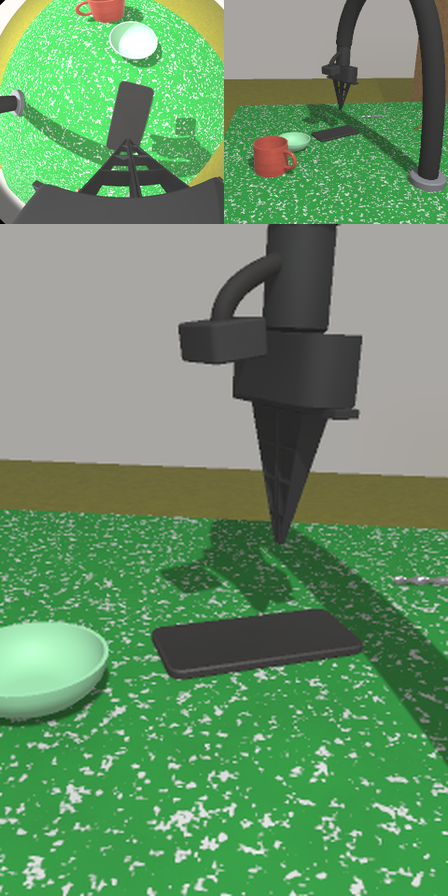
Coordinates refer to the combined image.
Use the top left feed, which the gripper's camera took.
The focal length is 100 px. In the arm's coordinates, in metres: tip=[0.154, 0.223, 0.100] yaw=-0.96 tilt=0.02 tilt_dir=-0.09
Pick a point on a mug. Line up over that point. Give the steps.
Mug: at (103, 10)
Spot straight below the gripper: (125, 125)
Error right in the image ~ -0.055 m
Error up in the image ~ 0.263 m
Image right, in the arm's axes = (cos(yaw), sin(yaw)) = (cos(-0.96), sin(-0.96)) = (0.574, -0.819)
Image up, in the arm's axes = (-sin(yaw), cos(yaw)) = (0.819, 0.574)
Move = error right * image right + error up * image up = -0.055 * (0.574, -0.819) + 0.263 * (0.819, 0.574) = (0.184, 0.196) m
New position = tip + move = (0.154, 0.223) + (0.184, 0.196) = (0.338, 0.419) m
Length of the move = sqrt(0.184**2 + 0.196**2) = 0.269 m
Lined up before the move (within 0.02 m)? 0.269 >= 0.02, so no
